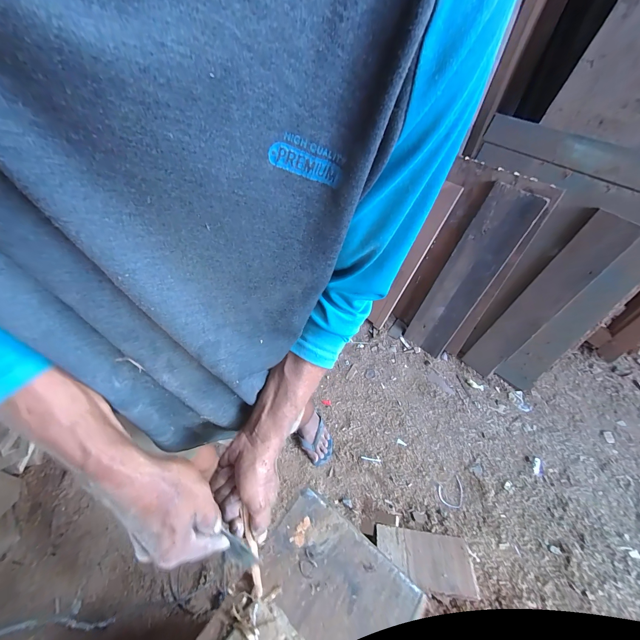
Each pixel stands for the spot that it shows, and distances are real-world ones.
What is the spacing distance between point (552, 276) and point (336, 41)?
4.012ft

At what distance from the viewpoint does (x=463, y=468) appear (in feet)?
3.423

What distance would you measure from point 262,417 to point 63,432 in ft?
0.633

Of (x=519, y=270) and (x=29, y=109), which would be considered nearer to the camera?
(x=29, y=109)

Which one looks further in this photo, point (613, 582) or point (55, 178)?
point (613, 582)

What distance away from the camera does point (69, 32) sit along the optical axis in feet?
0.302

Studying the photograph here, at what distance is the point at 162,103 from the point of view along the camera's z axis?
11.4 cm

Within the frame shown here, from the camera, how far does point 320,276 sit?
0.229 meters

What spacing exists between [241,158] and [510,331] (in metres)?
1.304

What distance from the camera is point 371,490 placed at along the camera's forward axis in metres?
1.007

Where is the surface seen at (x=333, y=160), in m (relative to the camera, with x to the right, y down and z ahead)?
(0.008, -0.090, 0.161)

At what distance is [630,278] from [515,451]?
2.274 feet

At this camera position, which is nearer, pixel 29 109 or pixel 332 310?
pixel 29 109

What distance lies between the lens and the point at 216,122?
5.03 inches

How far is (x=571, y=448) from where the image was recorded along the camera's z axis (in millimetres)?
1076

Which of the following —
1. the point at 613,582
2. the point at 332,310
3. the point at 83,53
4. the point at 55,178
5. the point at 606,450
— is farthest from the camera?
the point at 606,450

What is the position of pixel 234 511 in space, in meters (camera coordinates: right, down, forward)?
(-0.105, 0.235, 0.348)

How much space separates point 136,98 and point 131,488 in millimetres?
287

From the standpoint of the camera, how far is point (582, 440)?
1086 mm

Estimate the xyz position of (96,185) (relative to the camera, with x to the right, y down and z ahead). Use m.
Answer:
(-0.112, -0.067, 0.142)

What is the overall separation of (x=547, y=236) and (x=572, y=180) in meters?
0.177

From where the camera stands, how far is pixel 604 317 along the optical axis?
95.5 centimetres

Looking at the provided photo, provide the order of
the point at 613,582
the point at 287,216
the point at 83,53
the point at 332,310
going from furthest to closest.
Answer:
the point at 613,582
the point at 332,310
the point at 287,216
the point at 83,53
